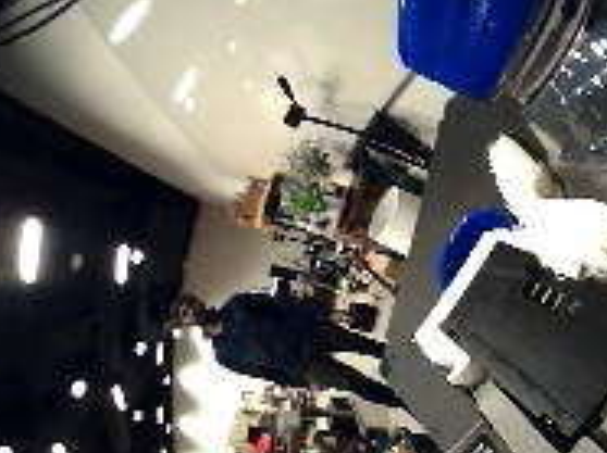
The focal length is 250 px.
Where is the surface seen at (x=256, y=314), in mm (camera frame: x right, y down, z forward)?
(-299, 517, 1471)

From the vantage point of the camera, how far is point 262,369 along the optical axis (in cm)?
138.3

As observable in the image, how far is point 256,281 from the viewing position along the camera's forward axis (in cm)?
604.9

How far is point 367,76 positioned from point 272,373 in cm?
158.0

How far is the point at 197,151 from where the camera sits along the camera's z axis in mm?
2370

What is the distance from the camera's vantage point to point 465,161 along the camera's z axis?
0.538m

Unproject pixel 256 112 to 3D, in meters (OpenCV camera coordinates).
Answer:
(-0.273, -0.627, 1.369)

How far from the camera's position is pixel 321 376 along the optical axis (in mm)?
1363

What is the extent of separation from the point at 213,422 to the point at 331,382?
20.281ft

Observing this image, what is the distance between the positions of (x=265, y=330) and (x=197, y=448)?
666.4 cm

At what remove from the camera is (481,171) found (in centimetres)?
46.0

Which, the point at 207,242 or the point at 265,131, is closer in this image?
the point at 265,131

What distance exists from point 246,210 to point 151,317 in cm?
420.9

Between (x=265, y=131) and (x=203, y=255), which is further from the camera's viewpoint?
(x=203, y=255)

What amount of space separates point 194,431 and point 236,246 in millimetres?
5020

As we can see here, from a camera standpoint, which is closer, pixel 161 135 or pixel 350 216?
pixel 350 216

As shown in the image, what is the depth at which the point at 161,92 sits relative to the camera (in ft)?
4.437

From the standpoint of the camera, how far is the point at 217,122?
162.4 cm

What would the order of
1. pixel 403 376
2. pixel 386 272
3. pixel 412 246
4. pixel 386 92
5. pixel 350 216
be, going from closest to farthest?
pixel 403 376
pixel 412 246
pixel 386 92
pixel 350 216
pixel 386 272

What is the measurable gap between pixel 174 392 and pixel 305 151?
703.6 cm

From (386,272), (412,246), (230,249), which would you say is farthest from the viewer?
(230,249)

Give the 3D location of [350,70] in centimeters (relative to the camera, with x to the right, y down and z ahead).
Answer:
(14.1, -56.5, 83.1)

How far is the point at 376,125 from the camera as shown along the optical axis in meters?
1.033
